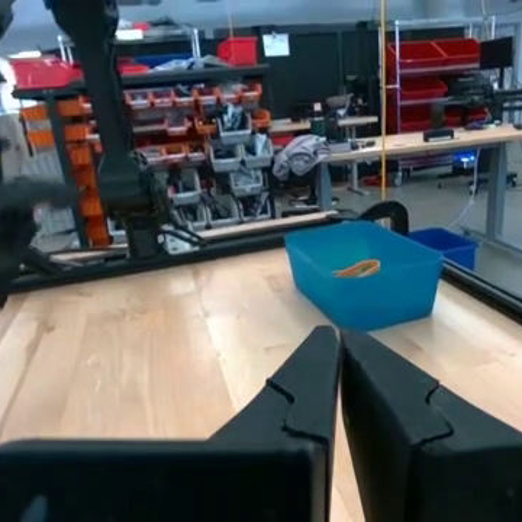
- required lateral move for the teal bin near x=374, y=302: Right.
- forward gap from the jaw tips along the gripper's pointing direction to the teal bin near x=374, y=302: 33.9 centimetres.
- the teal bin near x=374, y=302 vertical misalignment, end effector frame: Down 14.9 centimetres.
